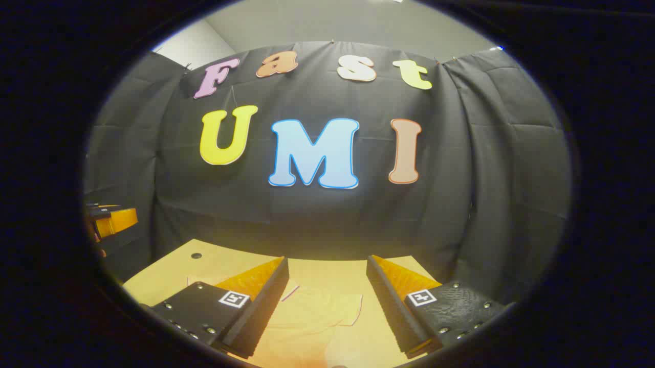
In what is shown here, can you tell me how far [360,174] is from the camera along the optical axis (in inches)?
26.17

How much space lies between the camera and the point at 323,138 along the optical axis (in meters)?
0.653

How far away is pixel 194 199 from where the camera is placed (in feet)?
2.061

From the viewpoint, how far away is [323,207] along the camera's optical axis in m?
0.664

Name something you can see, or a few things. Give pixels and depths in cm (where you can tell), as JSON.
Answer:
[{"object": "table", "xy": [169, 273]}, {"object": "shirt", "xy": [302, 327]}, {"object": "sleeve", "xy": [343, 309], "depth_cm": 35.6}]

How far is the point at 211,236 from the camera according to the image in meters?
0.652

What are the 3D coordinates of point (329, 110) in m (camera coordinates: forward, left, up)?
(0.668, -0.006, 0.400)

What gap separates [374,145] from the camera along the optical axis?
666 mm

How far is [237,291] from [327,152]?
62.9 centimetres

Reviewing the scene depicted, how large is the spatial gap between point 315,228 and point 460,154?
2.814 feet

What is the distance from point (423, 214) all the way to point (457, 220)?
0.228 meters

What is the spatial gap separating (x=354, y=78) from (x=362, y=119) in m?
0.321

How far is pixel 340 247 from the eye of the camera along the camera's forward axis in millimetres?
691

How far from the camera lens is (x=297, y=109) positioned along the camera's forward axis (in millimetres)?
663

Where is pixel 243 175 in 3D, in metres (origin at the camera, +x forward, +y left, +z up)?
(0.639, 0.366, 0.064)
